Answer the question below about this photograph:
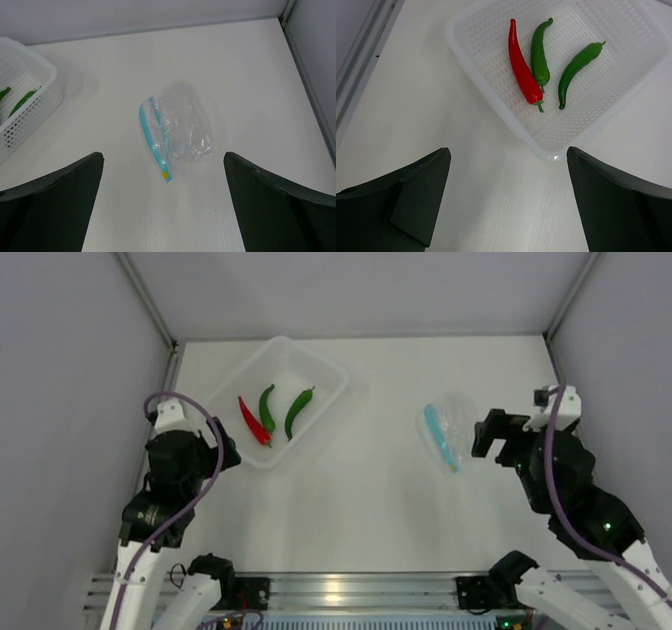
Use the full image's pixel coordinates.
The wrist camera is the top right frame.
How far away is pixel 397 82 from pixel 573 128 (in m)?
0.31

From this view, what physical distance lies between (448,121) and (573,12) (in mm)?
366

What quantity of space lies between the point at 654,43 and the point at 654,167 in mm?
246

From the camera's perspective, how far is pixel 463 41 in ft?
1.08

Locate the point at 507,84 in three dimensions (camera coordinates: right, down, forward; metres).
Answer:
(0.001, -0.081, 0.393)

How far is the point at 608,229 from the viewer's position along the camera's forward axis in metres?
0.09

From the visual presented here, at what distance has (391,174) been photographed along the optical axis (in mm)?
95

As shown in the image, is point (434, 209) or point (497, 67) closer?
point (434, 209)

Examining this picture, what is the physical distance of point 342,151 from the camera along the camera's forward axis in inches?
12.75

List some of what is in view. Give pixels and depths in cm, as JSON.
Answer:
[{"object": "white perforated tub", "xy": [493, 97], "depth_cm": 27.9}, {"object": "red chili", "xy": [524, 71], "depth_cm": 37.5}]

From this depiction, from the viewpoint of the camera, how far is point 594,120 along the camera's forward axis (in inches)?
12.17

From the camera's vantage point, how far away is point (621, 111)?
0.43m

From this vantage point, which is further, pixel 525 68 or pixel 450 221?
pixel 525 68

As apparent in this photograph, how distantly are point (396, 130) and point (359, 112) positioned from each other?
6.8 centimetres

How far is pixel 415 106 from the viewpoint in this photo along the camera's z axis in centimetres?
35.8

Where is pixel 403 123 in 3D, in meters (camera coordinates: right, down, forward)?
(-0.177, -0.005, 0.349)

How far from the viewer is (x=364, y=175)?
12.73 inches

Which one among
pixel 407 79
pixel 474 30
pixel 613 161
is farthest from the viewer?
pixel 613 161
